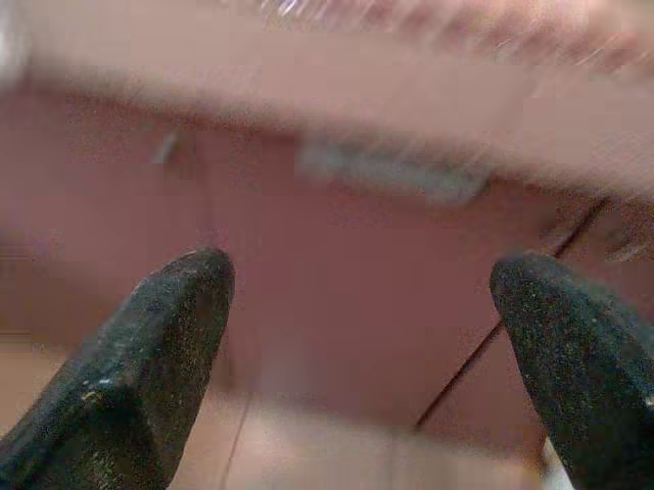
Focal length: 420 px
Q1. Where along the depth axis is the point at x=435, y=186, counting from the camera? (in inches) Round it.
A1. 13in

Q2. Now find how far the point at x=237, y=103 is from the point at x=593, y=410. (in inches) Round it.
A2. 9in

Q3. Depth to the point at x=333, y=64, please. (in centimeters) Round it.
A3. 22cm

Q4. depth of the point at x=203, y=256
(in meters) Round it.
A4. 0.09m

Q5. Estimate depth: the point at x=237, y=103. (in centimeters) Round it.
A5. 24cm

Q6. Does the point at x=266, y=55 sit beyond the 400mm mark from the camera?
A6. no

